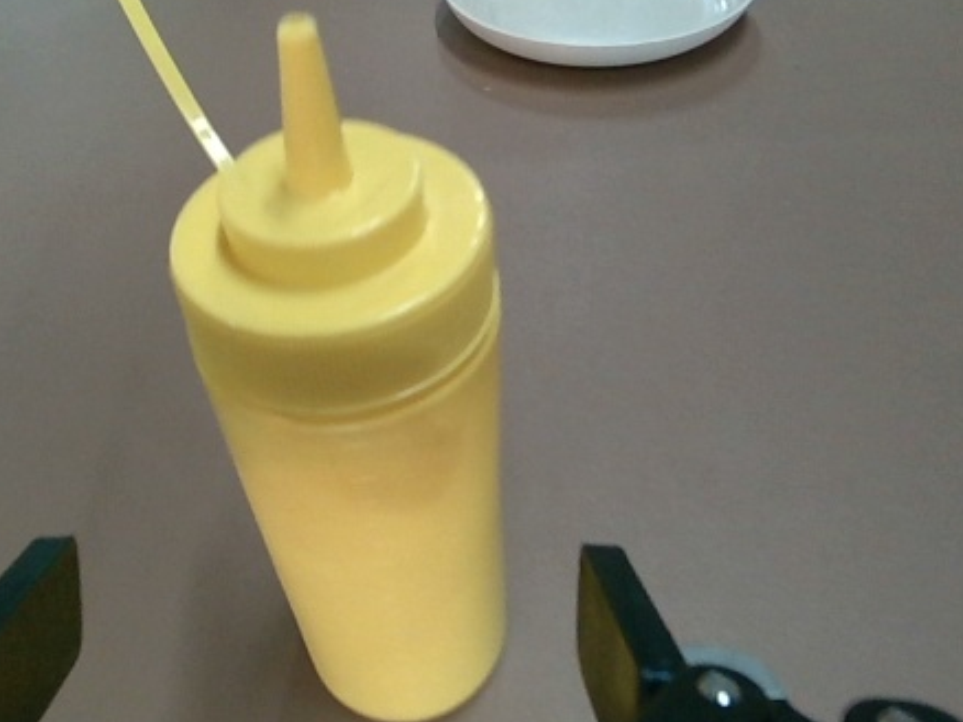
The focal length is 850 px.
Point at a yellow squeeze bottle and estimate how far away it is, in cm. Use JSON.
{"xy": [335, 280], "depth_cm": 13.9}
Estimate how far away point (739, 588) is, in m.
0.26
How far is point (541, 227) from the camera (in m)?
0.40
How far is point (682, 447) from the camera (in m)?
0.30
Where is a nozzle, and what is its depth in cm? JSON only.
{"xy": [315, 159], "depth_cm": 14.4}
